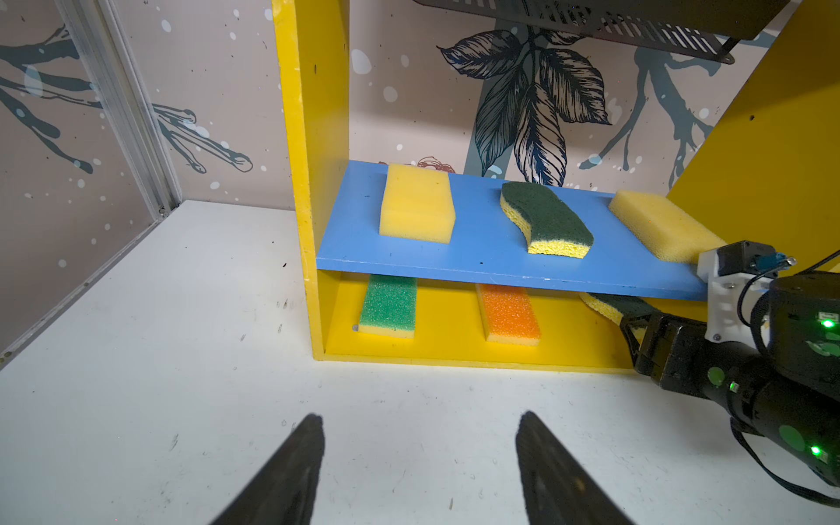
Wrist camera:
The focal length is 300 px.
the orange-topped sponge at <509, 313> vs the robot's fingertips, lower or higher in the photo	higher
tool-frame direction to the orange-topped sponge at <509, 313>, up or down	down
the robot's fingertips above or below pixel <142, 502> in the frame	above
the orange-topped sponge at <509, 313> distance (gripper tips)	324 mm
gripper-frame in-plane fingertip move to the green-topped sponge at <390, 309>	left by 32 mm, down by 133 mm
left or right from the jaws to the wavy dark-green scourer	right
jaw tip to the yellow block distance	209 mm
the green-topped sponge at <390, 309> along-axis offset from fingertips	241 mm
